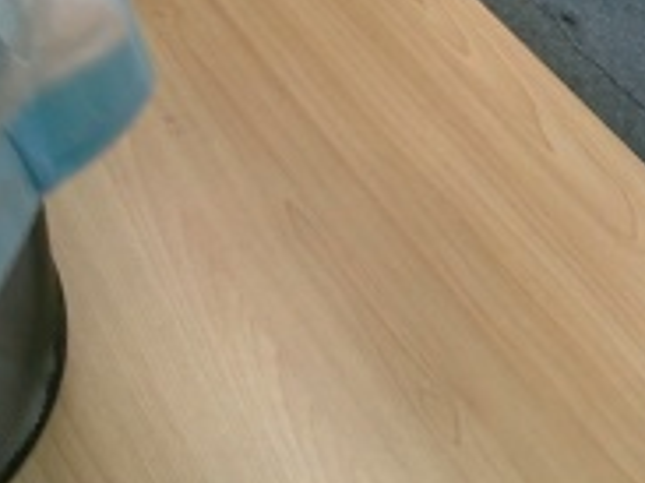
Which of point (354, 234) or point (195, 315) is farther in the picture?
point (354, 234)

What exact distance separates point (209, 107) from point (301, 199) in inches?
3.26

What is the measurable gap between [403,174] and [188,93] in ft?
0.46

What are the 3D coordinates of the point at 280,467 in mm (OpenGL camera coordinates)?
(-21, -107, -376)

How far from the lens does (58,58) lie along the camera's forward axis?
15.4 cm

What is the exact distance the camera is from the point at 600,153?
1.646 ft

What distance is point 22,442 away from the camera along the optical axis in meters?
0.34

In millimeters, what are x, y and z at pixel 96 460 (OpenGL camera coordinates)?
(-106, -102, -360)

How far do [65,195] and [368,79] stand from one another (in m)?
0.21

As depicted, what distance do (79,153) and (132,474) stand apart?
0.23 metres

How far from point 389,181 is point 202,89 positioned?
128 mm

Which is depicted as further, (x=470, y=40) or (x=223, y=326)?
(x=470, y=40)

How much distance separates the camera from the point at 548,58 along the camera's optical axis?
1.42m

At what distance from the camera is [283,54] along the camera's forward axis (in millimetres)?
493

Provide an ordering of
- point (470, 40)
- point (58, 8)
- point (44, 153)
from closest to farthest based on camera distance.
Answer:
1. point (58, 8)
2. point (44, 153)
3. point (470, 40)

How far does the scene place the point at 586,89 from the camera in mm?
1399

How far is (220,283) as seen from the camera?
0.41 m

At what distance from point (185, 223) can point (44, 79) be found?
0.27m

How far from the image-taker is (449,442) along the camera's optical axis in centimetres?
39.7

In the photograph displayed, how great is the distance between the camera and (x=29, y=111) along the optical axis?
0.16 m

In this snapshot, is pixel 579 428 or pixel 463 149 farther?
pixel 463 149

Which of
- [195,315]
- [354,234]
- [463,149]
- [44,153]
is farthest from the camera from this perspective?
[463,149]

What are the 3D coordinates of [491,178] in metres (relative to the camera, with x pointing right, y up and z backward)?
(0.102, 0.040, -0.478)
